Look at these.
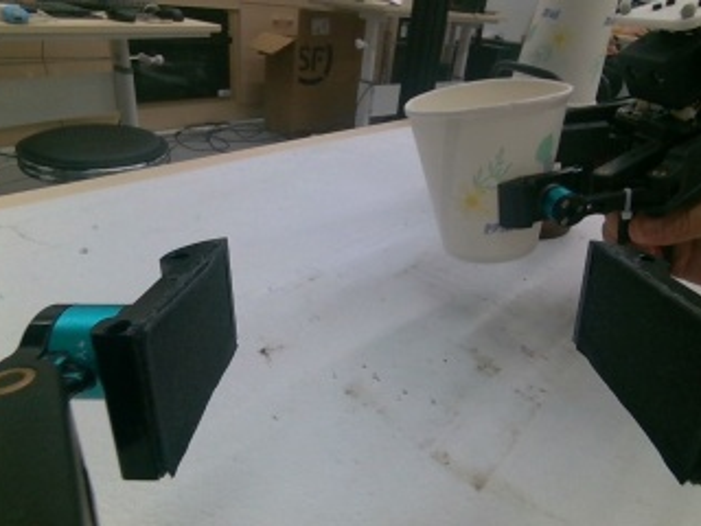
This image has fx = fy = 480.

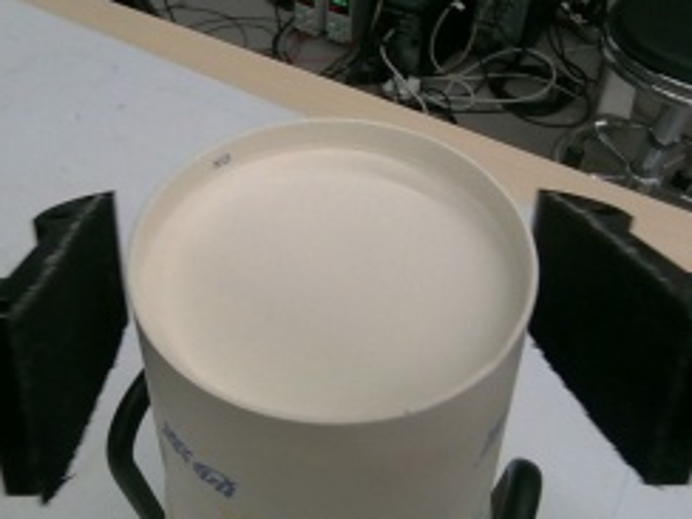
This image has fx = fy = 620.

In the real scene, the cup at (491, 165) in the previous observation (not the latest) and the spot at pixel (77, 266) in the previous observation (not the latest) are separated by 25.4 centimeters, point to point.
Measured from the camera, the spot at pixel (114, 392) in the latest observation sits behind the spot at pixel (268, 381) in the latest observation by 19.8 centimeters.
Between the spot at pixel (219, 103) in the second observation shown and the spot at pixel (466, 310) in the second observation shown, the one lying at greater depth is the spot at pixel (219, 103) in the second observation shown.
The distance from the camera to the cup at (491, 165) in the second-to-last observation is 22.1 centimeters.
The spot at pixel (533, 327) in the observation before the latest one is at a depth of 28.9 centimeters.
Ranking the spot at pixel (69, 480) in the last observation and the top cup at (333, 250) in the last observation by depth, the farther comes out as the spot at pixel (69, 480) in the last observation.
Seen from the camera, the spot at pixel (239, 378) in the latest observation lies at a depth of 8.0 centimeters.
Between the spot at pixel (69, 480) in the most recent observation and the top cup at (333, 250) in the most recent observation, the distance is 21.5 centimeters.
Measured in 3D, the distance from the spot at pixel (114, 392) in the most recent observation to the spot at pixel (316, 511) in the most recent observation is 22.3 centimeters.
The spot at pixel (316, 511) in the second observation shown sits 8.2 centimeters from the camera.
